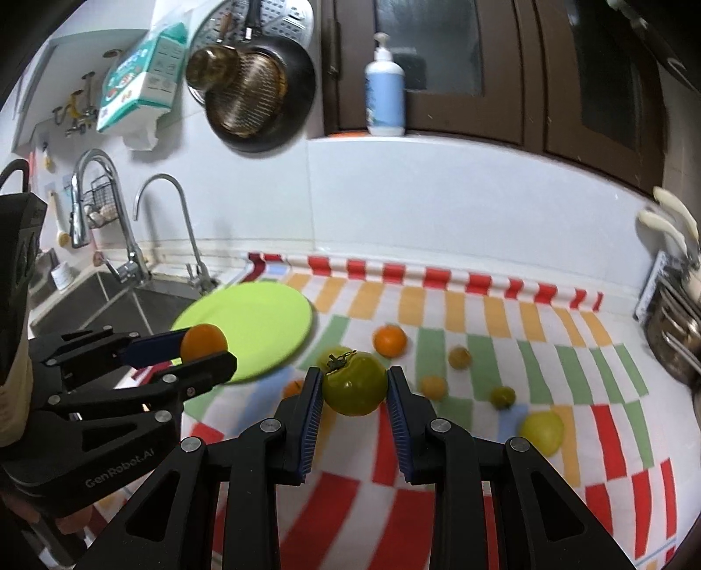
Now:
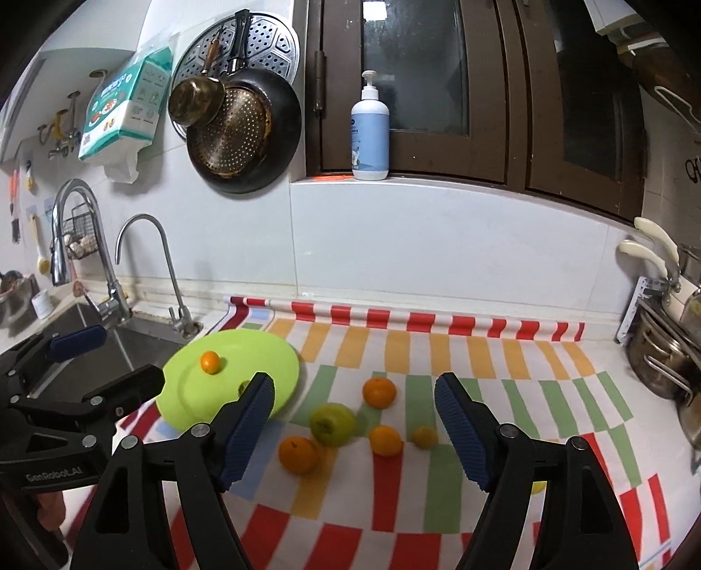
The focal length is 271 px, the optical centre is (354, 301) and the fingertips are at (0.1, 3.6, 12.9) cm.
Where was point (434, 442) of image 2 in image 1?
[444, 394]
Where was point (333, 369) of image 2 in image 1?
[345, 319]
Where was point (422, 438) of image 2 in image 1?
[432, 389]
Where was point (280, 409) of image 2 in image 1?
[288, 356]
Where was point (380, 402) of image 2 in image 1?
[390, 350]
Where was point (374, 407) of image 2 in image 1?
[384, 355]
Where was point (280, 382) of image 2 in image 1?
[292, 332]
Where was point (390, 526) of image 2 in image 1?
[390, 479]
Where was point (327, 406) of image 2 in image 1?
[337, 354]
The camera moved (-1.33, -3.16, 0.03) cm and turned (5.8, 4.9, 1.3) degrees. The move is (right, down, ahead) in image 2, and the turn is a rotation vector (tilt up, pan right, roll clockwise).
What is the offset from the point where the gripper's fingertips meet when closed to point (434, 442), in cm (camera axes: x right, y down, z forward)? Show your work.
In image 1: (444, 394)
Lens distortion: too large to triangulate
Depth ≈ 26.1 cm
Right of the camera ≈ 8.9 cm
Down from the camera ≈ 15.6 cm
Offset = (right, down, depth) − fingertips = (8.9, 15.6, 26.1) − (0.1, 3.6, 12.9) = (8.8, 12.0, 13.2) cm
Between the fingers? no
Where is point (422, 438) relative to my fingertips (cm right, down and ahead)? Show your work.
In image 1: (432, 389)
Lens distortion: too large to triangulate
Depth ≈ 26.0 cm
Right of the camera ≈ 7.4 cm
Down from the camera ≈ 14.8 cm
Offset = (right, down, depth) − fingertips = (7.4, 14.8, 26.0) − (0.1, 3.6, 12.9) = (7.3, 11.2, 13.1) cm
Between the fingers? no
